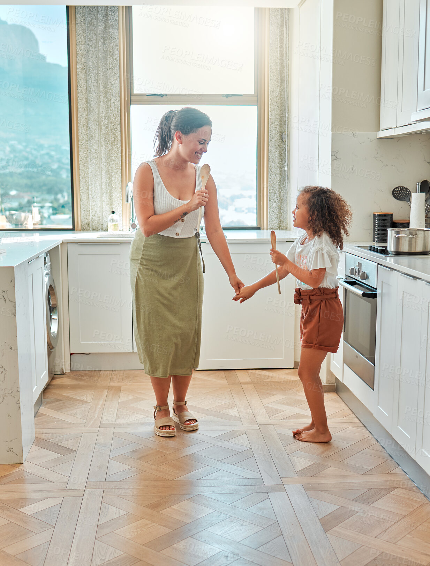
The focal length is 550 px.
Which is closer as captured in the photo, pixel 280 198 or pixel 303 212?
pixel 303 212

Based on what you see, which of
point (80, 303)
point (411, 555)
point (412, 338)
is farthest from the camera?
point (80, 303)

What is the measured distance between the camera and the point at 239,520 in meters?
1.82

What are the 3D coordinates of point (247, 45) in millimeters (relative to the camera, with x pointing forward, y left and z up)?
(3949, -236, 1708)

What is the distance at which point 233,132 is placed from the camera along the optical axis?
401 centimetres

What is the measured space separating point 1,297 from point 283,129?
2.55 meters

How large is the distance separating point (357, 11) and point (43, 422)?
2.64 meters

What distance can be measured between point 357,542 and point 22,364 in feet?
4.70

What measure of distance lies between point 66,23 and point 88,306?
202 cm

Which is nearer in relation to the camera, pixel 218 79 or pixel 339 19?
pixel 339 19

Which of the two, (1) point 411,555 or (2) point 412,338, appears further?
(2) point 412,338

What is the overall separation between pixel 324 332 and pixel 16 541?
1.36 metres

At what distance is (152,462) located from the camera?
2.24m

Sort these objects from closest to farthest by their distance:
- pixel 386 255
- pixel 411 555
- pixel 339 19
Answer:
pixel 411 555 < pixel 386 255 < pixel 339 19

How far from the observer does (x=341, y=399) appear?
302 cm

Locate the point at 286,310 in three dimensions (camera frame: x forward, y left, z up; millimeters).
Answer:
(3455, -451, -172)

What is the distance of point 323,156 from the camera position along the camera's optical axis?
3.10 m

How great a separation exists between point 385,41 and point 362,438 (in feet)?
6.58

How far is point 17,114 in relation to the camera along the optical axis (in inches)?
153

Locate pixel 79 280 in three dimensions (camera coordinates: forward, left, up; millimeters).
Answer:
(3410, 843, 17)

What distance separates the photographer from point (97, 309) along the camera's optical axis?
11.3 ft

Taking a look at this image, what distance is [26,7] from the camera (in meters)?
3.84

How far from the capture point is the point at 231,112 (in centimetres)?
399
